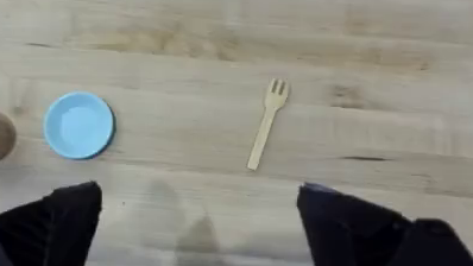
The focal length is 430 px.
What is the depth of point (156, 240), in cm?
47.8
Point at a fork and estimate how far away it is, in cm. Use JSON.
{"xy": [278, 92], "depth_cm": 50.3}
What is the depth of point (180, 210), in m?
0.483
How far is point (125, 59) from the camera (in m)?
0.517
